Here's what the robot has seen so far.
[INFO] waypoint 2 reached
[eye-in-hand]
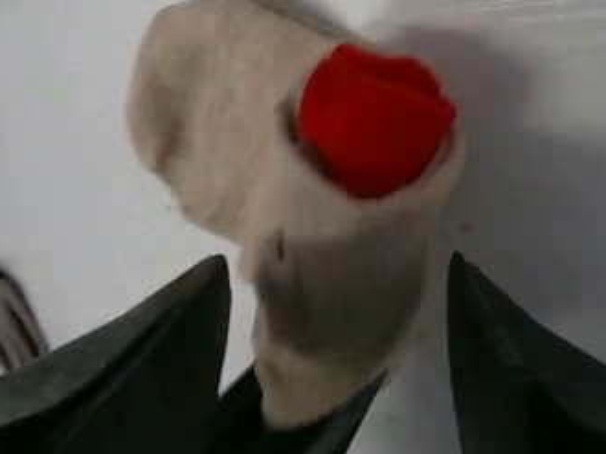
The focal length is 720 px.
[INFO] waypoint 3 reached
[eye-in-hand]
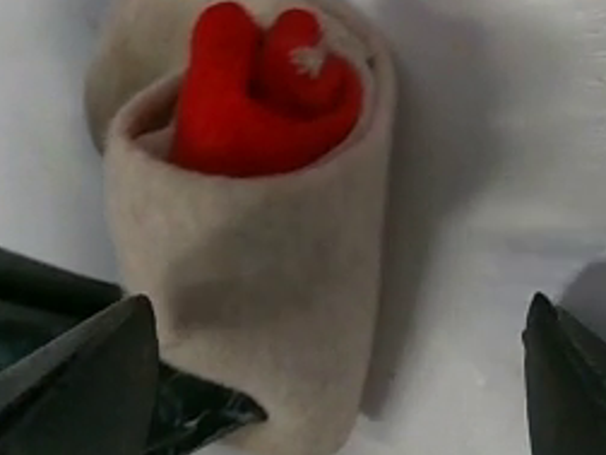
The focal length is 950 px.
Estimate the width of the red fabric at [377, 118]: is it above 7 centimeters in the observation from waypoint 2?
No
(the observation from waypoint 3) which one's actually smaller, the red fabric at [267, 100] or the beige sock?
red fabric
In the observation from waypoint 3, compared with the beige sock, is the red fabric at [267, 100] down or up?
up
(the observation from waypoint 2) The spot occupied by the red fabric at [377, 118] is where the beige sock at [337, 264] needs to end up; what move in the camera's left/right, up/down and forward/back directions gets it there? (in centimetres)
0.8 to the right / 2.7 up / 0.8 back
